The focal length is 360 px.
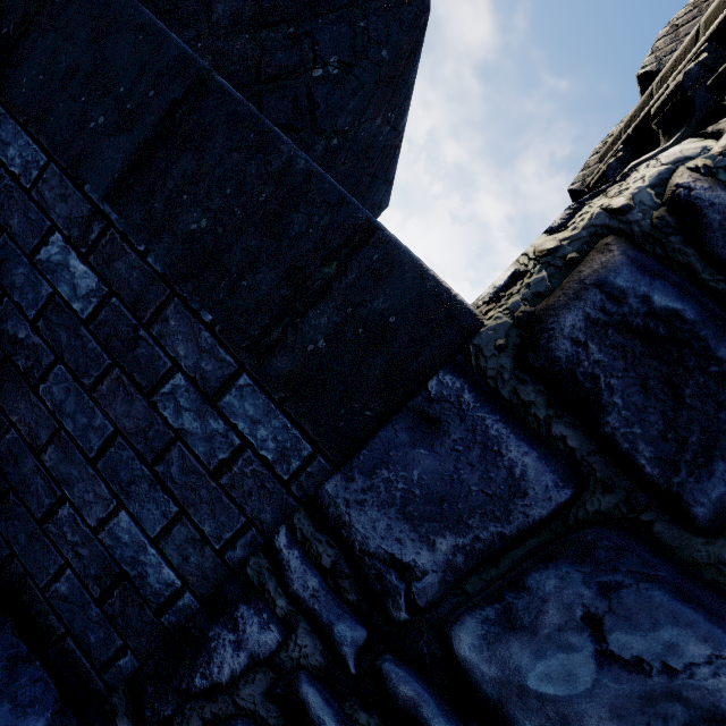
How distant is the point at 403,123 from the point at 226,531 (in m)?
2.28

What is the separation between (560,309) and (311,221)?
69 centimetres

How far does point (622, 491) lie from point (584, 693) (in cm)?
48

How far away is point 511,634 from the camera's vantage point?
0.87 m

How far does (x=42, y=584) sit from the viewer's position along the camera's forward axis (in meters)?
1.21

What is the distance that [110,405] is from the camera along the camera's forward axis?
1159 millimetres

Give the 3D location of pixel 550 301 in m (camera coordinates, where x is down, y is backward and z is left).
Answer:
(-0.15, -0.87, -0.45)

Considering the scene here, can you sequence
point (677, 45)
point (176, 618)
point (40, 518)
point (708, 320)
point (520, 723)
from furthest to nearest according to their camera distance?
point (677, 45), point (40, 518), point (176, 618), point (520, 723), point (708, 320)

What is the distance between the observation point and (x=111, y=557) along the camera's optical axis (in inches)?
45.4

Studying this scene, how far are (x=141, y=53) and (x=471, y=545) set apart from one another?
173 cm

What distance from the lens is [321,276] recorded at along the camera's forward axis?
3.34 ft

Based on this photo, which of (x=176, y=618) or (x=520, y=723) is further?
(x=176, y=618)

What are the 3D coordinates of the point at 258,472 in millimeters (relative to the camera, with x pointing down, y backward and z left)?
(317, -1053, 304)

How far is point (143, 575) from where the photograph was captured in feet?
3.70

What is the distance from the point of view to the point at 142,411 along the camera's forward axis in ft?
3.72

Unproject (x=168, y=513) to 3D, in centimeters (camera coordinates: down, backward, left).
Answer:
(46, -111, 60)

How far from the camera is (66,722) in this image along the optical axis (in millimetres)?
1098

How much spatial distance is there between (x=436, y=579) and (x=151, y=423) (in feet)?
3.08

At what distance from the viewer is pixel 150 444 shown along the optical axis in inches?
44.4

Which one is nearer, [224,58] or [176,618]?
[176,618]

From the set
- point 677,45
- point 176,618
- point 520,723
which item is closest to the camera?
point 520,723

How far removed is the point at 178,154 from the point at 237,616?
4.51ft

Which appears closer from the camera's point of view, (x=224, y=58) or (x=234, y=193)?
(x=234, y=193)
